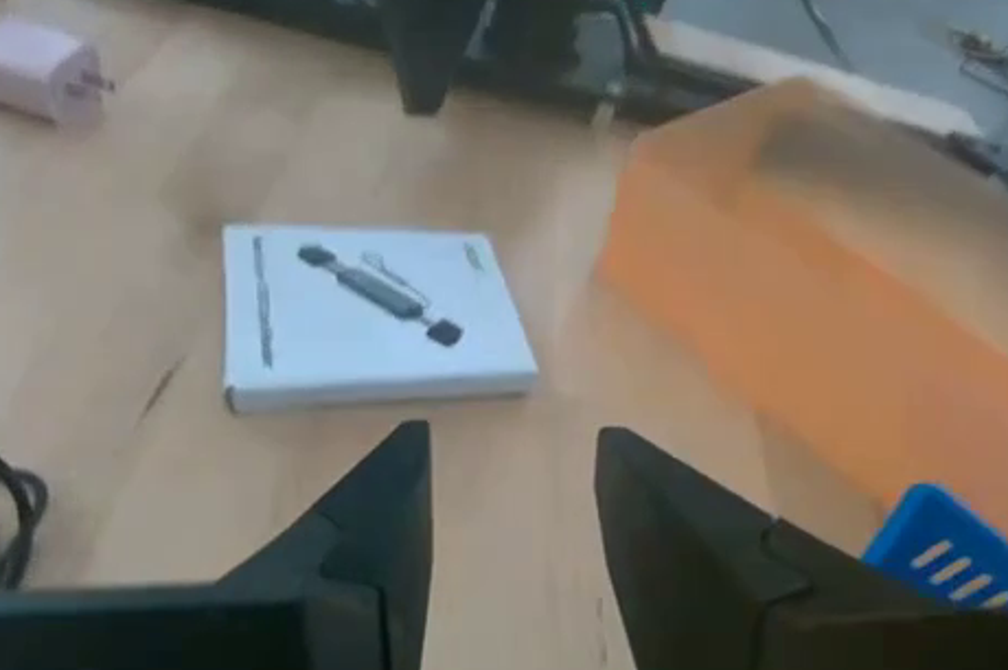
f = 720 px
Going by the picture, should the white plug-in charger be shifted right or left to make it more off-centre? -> Left.
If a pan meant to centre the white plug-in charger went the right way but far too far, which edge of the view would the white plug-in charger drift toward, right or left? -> Right.
